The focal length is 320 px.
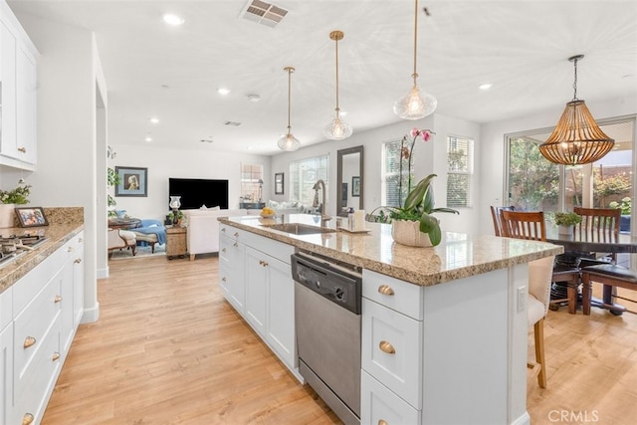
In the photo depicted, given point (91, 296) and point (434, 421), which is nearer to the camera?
point (434, 421)

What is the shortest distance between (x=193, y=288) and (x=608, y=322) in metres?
4.16

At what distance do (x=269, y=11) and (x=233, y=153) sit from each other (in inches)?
304

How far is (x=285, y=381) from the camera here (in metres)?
1.96

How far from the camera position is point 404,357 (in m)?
1.14

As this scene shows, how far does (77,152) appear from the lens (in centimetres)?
270

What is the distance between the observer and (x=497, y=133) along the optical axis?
18.4 ft

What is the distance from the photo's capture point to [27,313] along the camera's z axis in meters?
1.27

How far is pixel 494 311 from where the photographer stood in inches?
52.4

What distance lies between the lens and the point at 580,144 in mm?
3172

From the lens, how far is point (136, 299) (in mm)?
3455

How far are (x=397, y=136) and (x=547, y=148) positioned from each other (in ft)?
9.01

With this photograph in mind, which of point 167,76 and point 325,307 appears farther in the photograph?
point 167,76

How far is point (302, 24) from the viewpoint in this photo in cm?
259

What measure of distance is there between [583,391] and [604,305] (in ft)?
5.27

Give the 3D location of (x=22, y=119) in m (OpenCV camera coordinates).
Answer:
(-2.07, -0.65, 2.26)

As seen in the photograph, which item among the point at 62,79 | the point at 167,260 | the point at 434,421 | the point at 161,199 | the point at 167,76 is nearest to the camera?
the point at 434,421

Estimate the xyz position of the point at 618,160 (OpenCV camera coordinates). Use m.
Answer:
(4.00, -0.69, 4.32)

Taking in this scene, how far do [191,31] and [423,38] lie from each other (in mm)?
1956

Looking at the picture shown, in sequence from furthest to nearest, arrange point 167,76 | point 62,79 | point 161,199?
point 161,199 > point 167,76 > point 62,79

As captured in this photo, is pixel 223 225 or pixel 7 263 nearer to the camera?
pixel 7 263

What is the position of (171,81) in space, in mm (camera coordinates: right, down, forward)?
(-1739, -1556, 3840)

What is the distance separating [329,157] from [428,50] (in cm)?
479
